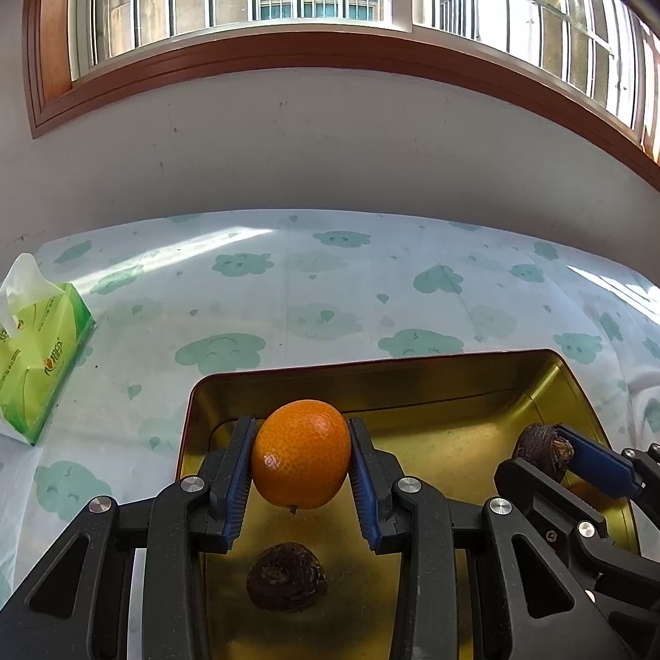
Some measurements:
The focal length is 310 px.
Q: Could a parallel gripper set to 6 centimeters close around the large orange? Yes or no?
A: Yes
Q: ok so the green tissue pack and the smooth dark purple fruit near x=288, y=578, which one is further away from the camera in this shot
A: green tissue pack
